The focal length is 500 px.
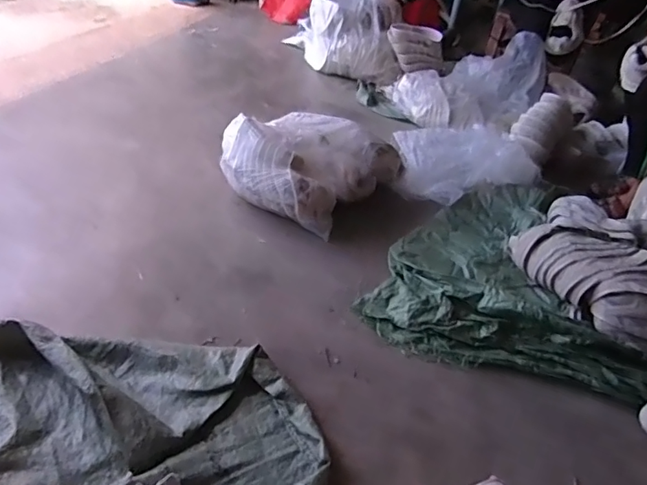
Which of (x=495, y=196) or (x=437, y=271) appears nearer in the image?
(x=437, y=271)

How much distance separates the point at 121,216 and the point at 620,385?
1.357 m

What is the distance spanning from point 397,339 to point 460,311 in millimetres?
178

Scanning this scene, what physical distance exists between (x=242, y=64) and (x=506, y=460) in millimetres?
2283

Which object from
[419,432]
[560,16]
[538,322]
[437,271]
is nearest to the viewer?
[419,432]

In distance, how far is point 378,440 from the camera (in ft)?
3.251

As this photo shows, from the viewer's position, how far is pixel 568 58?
232.5cm

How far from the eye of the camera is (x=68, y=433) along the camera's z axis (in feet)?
2.987

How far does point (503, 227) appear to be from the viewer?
1538mm

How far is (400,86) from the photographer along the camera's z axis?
2.184 metres

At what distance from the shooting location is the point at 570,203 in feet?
4.919

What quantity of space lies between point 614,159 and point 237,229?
148.5cm

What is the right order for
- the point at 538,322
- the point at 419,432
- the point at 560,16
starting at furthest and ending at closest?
the point at 560,16, the point at 538,322, the point at 419,432

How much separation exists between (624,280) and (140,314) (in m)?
1.172

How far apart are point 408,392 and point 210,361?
1.423 ft

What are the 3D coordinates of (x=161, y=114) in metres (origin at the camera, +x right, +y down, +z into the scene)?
(-0.612, -0.484, 1.915)

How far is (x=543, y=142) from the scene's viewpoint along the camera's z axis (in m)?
1.800

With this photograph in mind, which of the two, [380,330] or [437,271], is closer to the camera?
[380,330]

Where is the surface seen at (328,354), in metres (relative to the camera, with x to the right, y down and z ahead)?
(0.013, 0.253, 1.122)

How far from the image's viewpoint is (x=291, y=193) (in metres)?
1.374

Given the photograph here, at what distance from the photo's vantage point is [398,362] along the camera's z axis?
113.7cm

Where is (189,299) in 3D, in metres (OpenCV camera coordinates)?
(-0.325, 0.141, 1.215)

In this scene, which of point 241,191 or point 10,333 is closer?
point 10,333
